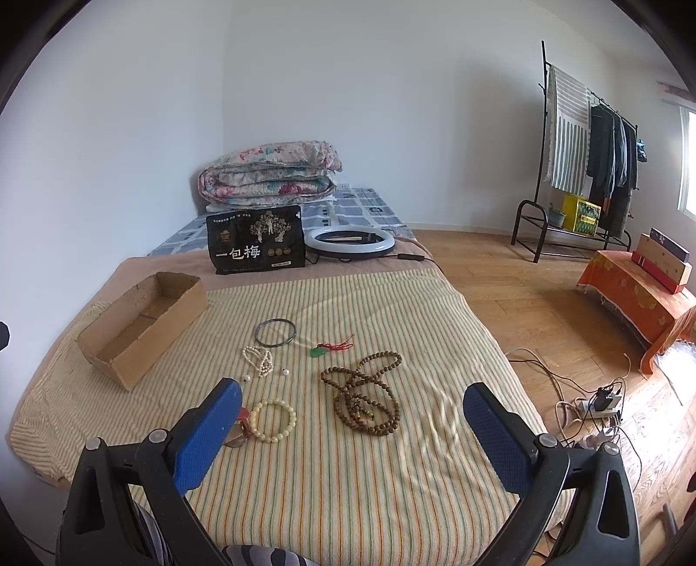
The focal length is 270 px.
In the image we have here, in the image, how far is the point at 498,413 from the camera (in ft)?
0.25

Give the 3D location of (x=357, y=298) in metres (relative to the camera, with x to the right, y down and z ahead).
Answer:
(0.014, -0.008, 0.510)

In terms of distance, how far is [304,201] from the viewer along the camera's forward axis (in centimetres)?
128.6

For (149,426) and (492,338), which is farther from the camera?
(492,338)

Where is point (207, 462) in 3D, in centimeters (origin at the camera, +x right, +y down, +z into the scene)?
(-4.7, 5.3, 6.8)

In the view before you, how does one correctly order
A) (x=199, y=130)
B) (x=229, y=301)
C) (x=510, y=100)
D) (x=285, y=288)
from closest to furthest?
(x=229, y=301)
(x=285, y=288)
(x=199, y=130)
(x=510, y=100)

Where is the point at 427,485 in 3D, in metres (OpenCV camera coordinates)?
(0.080, 0.189, 0.222)

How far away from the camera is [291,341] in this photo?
40.8cm

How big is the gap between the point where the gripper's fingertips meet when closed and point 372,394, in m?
0.22

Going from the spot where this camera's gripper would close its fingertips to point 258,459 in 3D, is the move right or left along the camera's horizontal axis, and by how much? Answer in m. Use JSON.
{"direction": "left", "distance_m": 0.103}

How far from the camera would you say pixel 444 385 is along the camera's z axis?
0.34m

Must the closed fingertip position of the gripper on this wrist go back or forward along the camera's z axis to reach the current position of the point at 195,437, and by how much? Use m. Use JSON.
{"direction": "back", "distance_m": 0.065}

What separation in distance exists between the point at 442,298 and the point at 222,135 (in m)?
1.77

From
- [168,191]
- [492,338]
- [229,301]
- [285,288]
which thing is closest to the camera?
[492,338]

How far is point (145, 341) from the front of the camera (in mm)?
322

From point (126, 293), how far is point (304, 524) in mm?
536

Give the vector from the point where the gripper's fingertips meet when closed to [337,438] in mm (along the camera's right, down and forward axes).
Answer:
(-16, 117, 145)

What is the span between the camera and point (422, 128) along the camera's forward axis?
1500mm

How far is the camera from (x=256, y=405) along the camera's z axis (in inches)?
12.12

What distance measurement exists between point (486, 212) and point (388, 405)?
6.771ft

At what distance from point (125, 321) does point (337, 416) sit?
1.559 ft

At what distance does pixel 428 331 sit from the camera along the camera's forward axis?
434 mm

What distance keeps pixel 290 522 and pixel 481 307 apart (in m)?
1.11

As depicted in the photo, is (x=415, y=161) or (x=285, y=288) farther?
(x=415, y=161)

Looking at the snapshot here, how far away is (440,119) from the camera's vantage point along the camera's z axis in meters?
1.46

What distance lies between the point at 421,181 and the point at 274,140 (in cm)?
105.6

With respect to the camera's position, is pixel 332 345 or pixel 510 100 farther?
pixel 510 100
